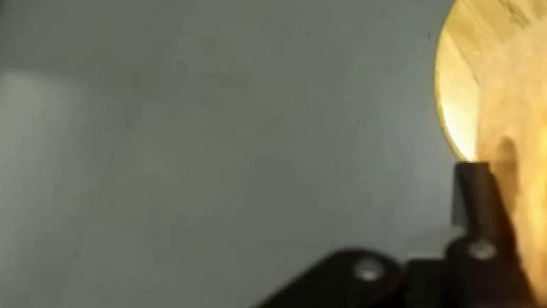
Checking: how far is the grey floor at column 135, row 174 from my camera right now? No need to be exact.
214 centimeters
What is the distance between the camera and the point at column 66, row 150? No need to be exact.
231 centimeters
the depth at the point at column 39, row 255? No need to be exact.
233 centimeters
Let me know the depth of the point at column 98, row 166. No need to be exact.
222 centimeters
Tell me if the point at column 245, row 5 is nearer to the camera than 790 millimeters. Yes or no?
no
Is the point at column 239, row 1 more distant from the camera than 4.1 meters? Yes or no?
no
